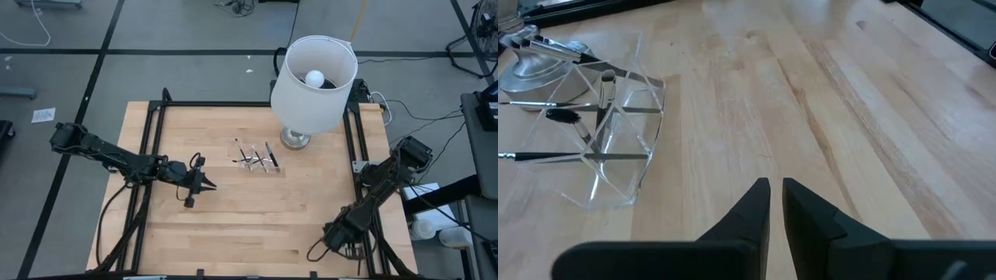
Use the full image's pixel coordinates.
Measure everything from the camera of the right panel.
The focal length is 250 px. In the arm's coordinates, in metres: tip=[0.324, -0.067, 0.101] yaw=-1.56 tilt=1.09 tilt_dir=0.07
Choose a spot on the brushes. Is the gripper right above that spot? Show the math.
Brushes: at (569, 117)
Where the gripper would land: (778, 263)
Error right in the picture ~ -0.114 m
Error up in the picture ~ 0.046 m
Picture right, in the arm's axes = (cos(yaw), sin(yaw)) = (cos(-1.56), sin(-1.56)) = (0.011, -1.000)
Picture up, in the arm's axes = (-sin(yaw), cos(yaw)) = (1.000, 0.011)
Move = error right * picture right + error up * picture up = -0.114 * (0.011, -1.000) + 0.046 * (1.000, 0.011) = (0.045, 0.115) m
New position = tip + move = (0.324, -0.067) + (0.045, 0.115) = (0.369, 0.048) m
Distance to move = sqrt(0.045**2 + 0.115**2) = 0.123 m
Lined up (within 0.02 m)? 0.123 >= 0.02, so no
